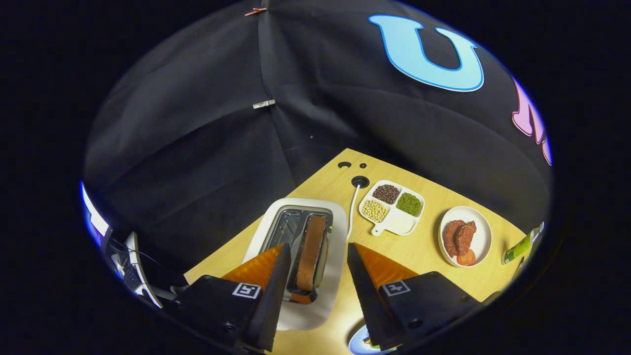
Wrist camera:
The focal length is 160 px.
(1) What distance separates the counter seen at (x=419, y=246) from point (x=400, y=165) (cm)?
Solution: 35.6 cm
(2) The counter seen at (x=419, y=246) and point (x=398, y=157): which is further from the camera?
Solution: Point (x=398, y=157)
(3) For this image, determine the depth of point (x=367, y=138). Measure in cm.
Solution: 57.5 cm
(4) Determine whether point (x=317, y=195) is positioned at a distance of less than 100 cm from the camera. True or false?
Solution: True
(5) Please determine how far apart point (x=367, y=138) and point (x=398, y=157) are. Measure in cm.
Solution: 14.4 cm
